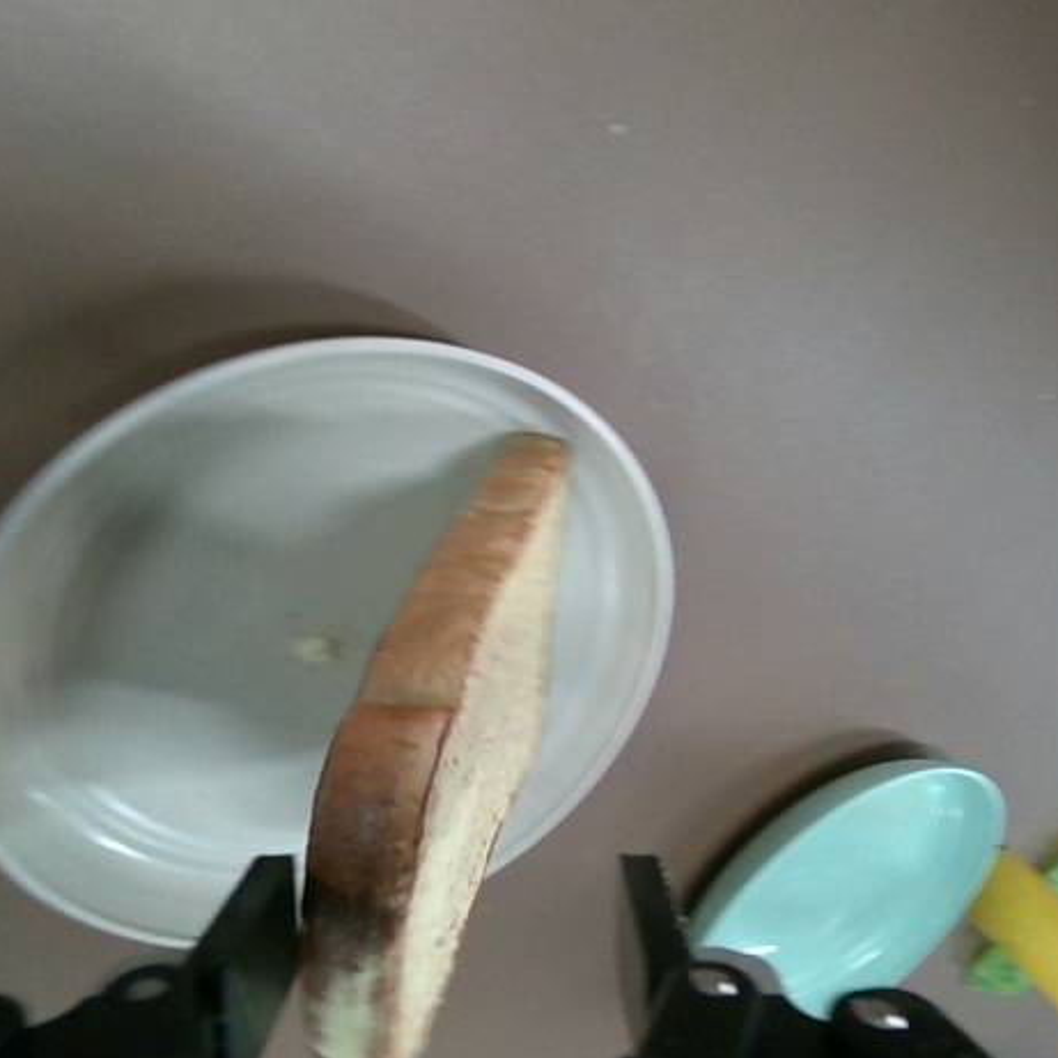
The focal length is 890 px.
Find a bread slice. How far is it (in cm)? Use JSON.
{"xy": [437, 744], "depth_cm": 15.0}
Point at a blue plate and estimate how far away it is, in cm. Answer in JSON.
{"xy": [850, 889], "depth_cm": 49.5}
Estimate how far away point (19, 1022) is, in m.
0.107
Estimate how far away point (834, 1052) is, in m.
0.104
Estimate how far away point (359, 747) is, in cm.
14.8
